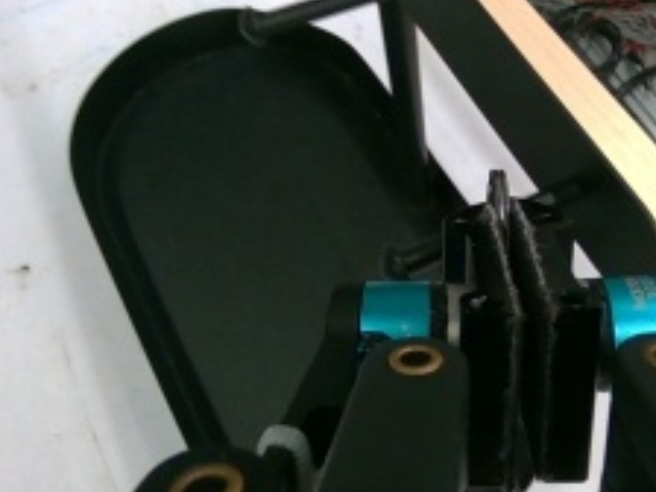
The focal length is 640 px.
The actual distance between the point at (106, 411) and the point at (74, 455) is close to 0.02 m.
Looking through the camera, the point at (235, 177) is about 0.35 m away.
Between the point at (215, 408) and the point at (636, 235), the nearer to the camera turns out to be the point at (636, 235).
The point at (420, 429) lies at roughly 0.06 m from the camera.
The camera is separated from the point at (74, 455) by 0.30 m.
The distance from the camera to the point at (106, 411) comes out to 0.30 m.
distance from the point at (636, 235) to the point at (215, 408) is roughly 0.22 m
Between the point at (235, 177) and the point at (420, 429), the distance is 0.30 m.
